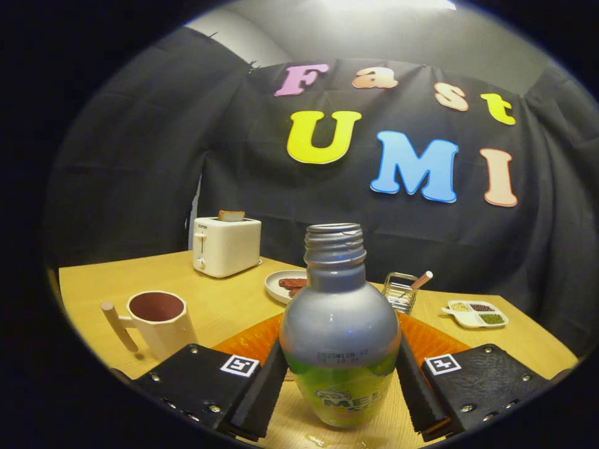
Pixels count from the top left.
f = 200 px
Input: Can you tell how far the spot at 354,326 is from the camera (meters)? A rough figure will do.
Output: Close to 0.08 meters.
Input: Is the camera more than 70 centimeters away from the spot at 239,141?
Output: Yep
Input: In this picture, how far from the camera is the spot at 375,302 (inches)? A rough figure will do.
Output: About 3 inches from the camera.
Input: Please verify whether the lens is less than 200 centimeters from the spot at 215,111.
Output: Yep
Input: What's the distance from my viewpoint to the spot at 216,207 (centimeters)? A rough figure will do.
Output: It's roughly 97 centimeters from the lens.
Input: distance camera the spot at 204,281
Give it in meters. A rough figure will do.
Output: 0.45 meters from the camera.
